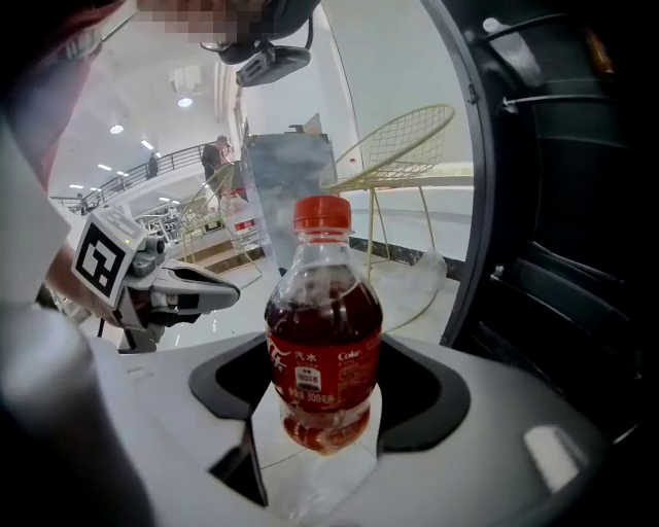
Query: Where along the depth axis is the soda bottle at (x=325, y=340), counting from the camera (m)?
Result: 0.067
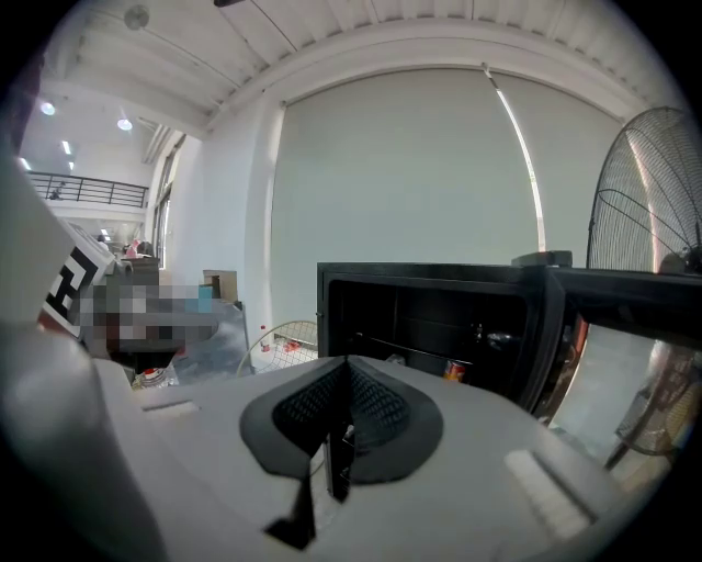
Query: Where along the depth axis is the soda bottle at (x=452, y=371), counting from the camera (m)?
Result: 0.383
